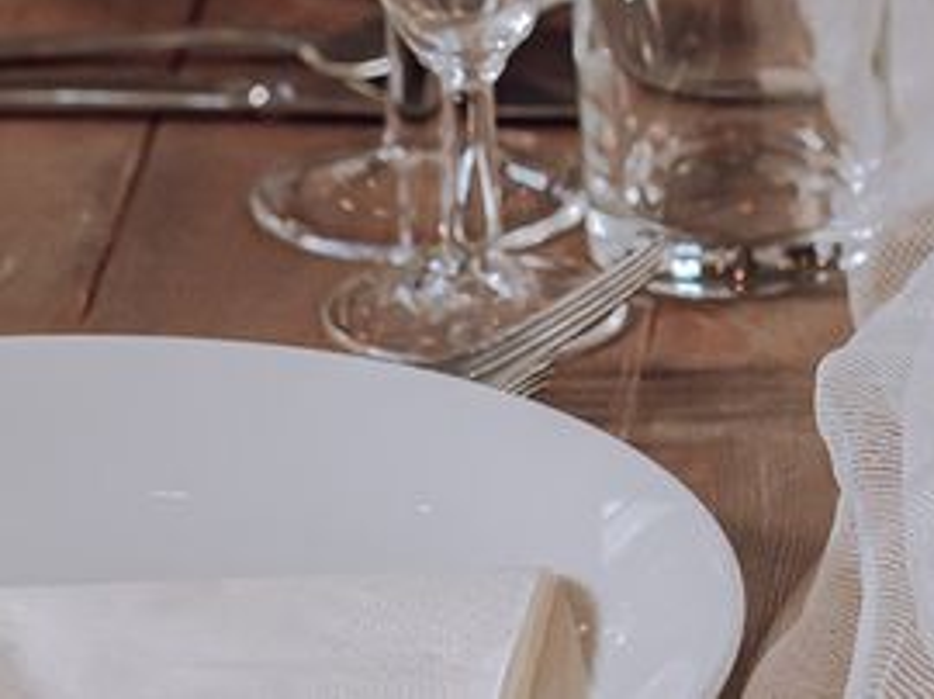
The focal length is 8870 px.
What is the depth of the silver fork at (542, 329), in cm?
219.7
